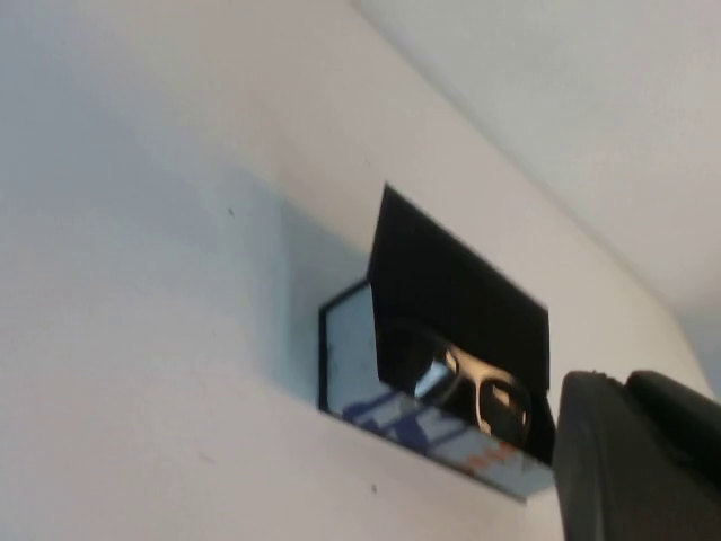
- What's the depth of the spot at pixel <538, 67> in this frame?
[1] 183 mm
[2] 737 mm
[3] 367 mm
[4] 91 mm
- 2
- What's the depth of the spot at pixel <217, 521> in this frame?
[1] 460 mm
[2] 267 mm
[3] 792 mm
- 2
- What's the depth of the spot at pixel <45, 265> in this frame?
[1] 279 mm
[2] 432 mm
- 1
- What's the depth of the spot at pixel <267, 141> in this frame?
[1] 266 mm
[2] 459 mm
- 2
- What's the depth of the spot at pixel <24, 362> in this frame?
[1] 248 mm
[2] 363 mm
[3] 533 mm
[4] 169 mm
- 1
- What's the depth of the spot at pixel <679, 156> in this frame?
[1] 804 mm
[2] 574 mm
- 1
